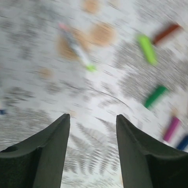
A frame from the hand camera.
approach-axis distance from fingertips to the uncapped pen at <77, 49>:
101 millimetres
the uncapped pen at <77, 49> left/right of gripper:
left
